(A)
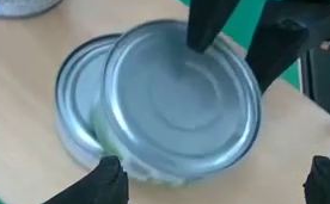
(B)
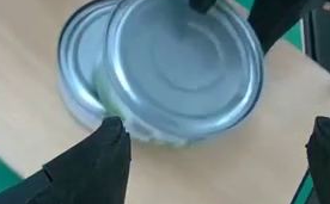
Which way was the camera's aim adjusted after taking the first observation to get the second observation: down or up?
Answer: down
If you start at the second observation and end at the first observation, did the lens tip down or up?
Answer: up
